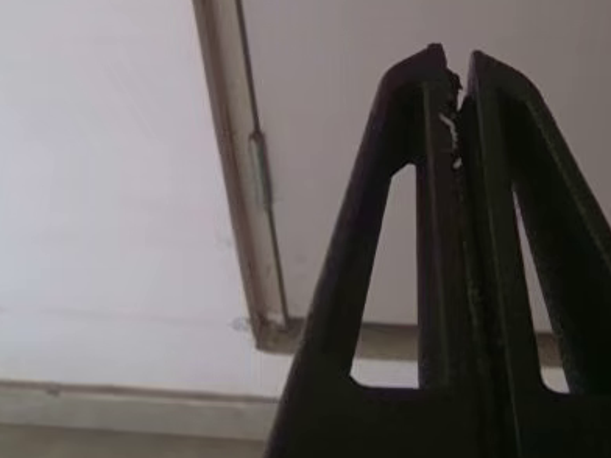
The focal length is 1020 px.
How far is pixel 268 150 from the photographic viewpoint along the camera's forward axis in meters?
1.011

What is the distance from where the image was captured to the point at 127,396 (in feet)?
4.215

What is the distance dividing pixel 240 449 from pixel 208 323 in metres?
0.215

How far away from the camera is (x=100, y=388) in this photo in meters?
1.290

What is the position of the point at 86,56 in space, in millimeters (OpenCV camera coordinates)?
(-197, -158, 914)

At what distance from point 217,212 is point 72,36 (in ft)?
0.786

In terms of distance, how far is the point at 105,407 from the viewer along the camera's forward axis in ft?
4.269

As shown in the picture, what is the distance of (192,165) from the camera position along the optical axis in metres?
0.996

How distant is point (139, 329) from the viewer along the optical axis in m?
1.198

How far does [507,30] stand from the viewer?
0.865 meters

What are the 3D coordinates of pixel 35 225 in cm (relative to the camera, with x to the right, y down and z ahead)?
(-28.4, -0.7, 108.9)

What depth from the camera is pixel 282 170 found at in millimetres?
1028

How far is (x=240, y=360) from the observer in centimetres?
121.5

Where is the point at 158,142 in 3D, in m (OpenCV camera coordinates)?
(-0.140, -0.086, 0.977)
